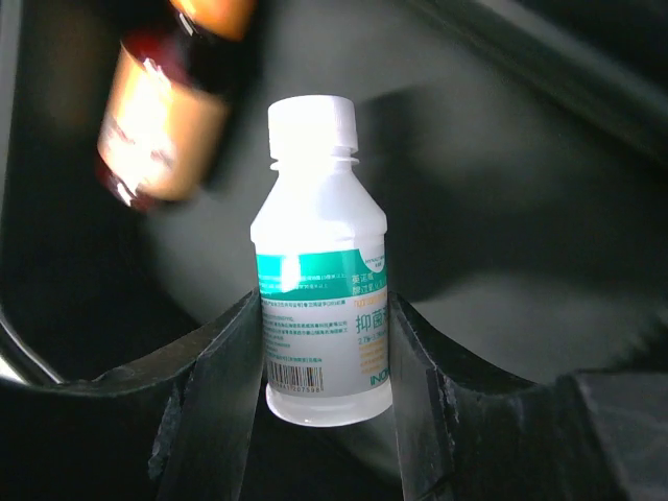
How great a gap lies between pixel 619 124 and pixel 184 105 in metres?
0.154

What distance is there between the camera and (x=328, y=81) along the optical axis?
0.171 m

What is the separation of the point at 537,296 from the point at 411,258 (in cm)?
5.3

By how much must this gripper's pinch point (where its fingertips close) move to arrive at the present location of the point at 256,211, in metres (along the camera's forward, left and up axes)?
(0.059, 0.038, 0.037)

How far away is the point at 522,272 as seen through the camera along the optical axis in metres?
0.164

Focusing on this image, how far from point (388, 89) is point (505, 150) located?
0.051 m

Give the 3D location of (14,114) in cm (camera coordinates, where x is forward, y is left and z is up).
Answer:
(14.5, 11.7, 4.8)

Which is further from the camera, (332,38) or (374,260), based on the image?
(332,38)

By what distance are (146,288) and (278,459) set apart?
0.424 ft

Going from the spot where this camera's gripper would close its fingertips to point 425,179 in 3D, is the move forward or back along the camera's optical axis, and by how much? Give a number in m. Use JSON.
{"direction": "forward", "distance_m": 0.019}

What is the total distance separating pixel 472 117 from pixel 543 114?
24mm

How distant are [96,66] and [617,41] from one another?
18.7 cm

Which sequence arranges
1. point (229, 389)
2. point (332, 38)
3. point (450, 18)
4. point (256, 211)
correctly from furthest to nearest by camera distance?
1. point (256, 211)
2. point (332, 38)
3. point (450, 18)
4. point (229, 389)

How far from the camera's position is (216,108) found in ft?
0.537

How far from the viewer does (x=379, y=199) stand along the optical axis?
0.587 feet

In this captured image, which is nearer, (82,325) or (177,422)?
(177,422)

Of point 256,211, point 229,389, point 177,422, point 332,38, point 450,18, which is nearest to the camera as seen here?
point 177,422

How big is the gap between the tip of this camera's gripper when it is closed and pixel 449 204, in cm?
6.4

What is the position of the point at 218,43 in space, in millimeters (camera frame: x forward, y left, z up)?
(156, 47, 78)

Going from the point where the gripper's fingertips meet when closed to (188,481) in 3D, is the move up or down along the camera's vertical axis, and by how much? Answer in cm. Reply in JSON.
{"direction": "down", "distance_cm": 2.4}

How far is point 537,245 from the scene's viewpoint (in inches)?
6.25

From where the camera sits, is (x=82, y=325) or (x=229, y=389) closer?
(x=229, y=389)

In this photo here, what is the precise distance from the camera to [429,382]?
0.072m

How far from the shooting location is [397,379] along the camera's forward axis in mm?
114

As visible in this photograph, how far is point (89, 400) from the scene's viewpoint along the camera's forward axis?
0.143 feet

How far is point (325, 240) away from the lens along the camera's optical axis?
4.55 inches

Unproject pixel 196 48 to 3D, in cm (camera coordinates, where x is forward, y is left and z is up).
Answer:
(15.3, 5.5, 7.5)
